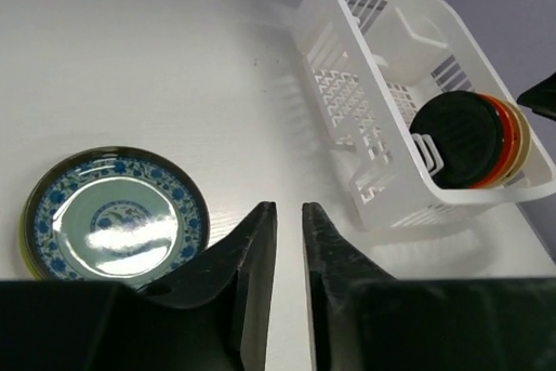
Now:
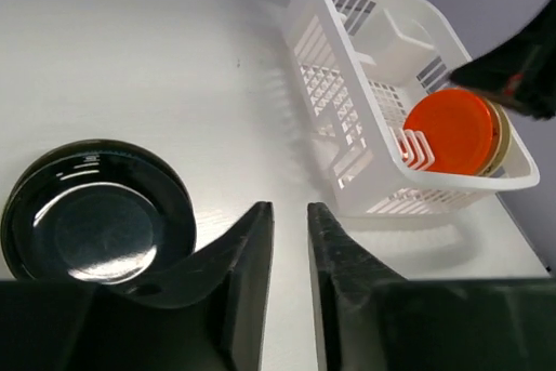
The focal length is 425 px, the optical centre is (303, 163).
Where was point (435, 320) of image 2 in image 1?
on the gripper
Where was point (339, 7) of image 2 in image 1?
[351, 5]
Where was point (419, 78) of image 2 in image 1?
[433, 76]
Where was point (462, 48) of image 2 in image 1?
[478, 48]
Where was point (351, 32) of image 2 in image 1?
[363, 32]
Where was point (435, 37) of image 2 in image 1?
[448, 35]
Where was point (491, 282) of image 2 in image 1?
on the gripper
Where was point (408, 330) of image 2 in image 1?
on the gripper
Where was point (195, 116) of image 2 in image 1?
[209, 123]
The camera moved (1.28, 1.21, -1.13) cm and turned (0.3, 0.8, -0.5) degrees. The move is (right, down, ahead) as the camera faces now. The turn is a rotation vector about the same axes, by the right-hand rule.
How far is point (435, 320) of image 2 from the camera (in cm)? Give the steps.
In image 1: it moves with the camera, so can't triangulate
Depth by eye ~ 3.2 cm
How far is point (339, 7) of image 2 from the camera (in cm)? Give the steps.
In image 1: (351, 5)
Lens distortion: small
With the camera's turn undone = (351, 5) rotated by (-0.3, -0.8, 0.5) degrees = (346, 8)
Disparity in x = 346 - 339 = 7 px, too small to triangulate
Depth by eye ~ 73.8 cm
